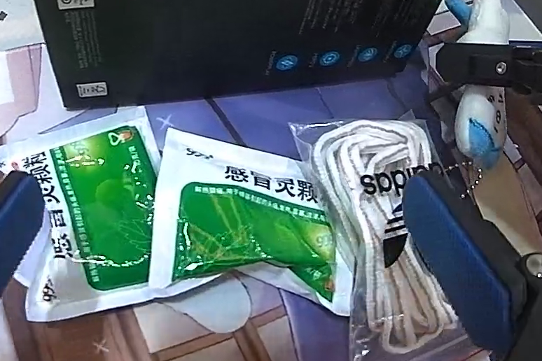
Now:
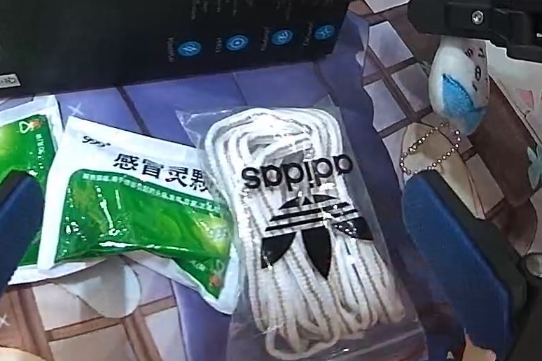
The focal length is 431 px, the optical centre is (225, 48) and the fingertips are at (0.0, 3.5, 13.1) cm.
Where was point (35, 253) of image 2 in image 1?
[144, 271]
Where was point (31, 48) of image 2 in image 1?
[128, 56]
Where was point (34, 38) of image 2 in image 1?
[132, 45]
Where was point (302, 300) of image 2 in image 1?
[413, 296]
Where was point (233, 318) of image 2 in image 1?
[351, 319]
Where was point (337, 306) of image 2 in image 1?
[440, 299]
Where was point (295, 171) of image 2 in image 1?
[400, 177]
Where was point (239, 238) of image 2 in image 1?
[355, 242]
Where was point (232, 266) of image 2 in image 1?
[339, 271]
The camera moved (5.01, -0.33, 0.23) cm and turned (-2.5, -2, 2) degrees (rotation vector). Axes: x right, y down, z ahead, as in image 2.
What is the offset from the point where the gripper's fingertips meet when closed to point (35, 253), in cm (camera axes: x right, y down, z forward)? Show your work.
In image 1: (144, 271)
Lens distortion: too large to triangulate
Depth ~ 13.9 cm
Right of the camera ~ -7.2 cm
Down from the camera ~ 7.8 cm
From the fingertips = (right, down, depth) - fingertips = (-7.2, 7.8, 13.9) - (0.0, 3.5, 13.1) = (-7.2, 4.3, 0.8) cm
Between the fingers? no
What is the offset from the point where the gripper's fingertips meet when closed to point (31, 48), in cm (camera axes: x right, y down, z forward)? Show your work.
In image 1: (128, 56)
Lens distortion: too large to triangulate
Depth ~ 16.6 cm
Right of the camera ~ -8.0 cm
Down from the camera ~ 0.0 cm
From the fingertips = (right, down, depth) - fingertips = (-8.0, 0.0, 16.6) - (0.0, 3.5, 13.1) = (-8.0, -3.5, 3.5) cm
Between the fingers? no
